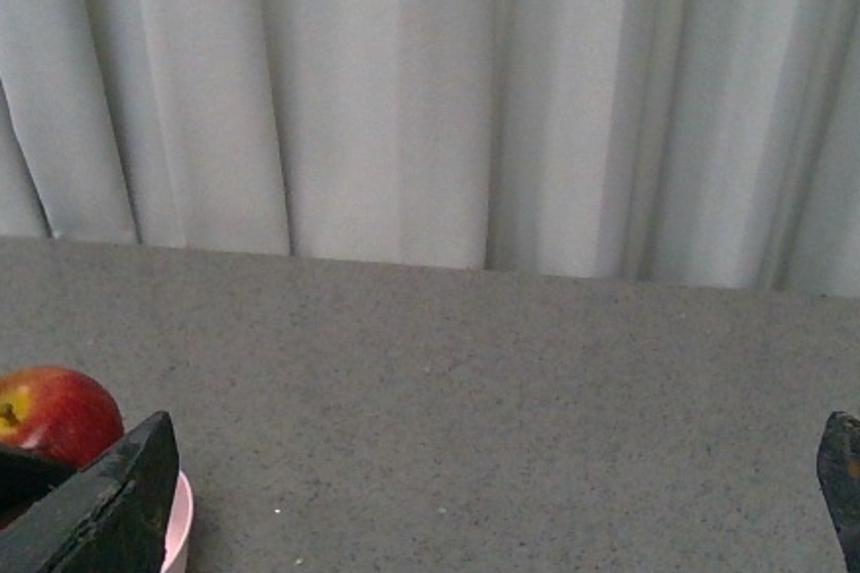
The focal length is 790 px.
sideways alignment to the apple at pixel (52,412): 17.0 cm left
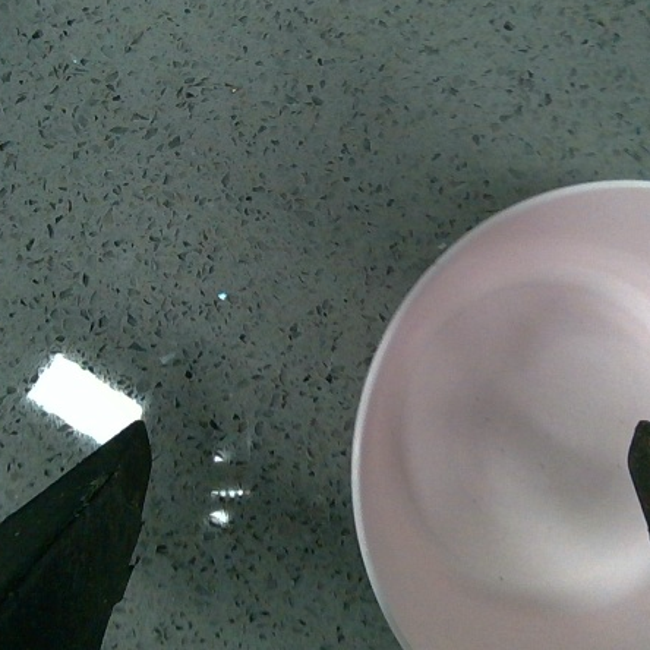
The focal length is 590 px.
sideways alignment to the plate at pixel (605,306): 6.5 cm right
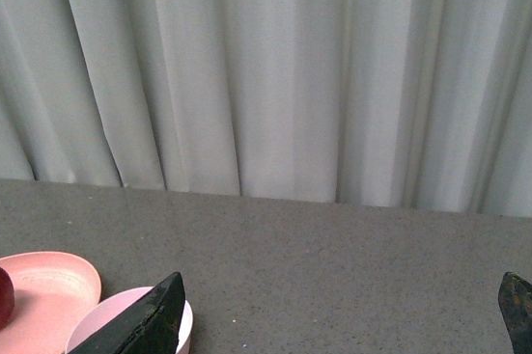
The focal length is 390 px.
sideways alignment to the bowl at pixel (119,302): 21.2 cm left
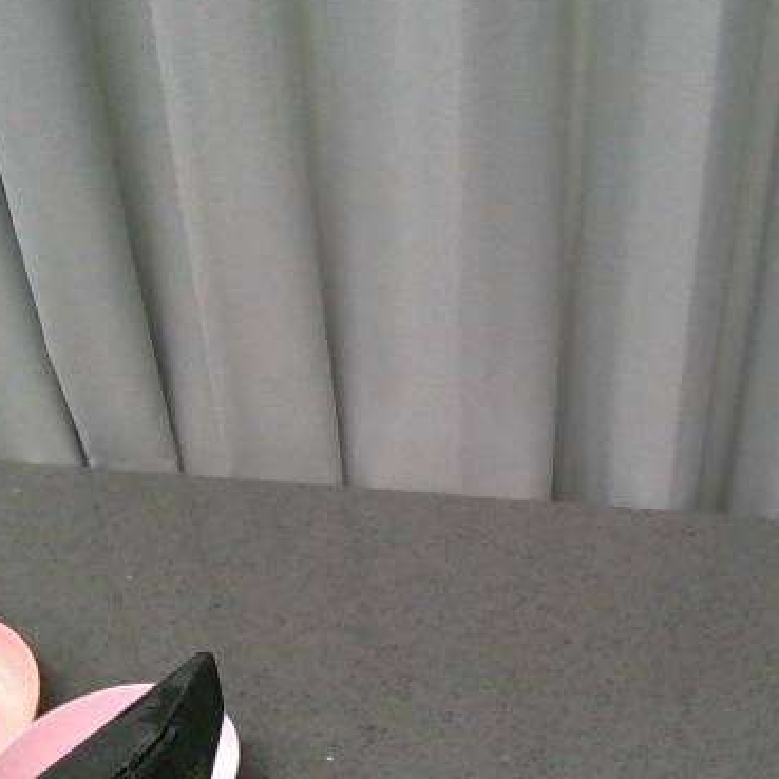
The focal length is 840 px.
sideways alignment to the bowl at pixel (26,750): 23.1 cm left
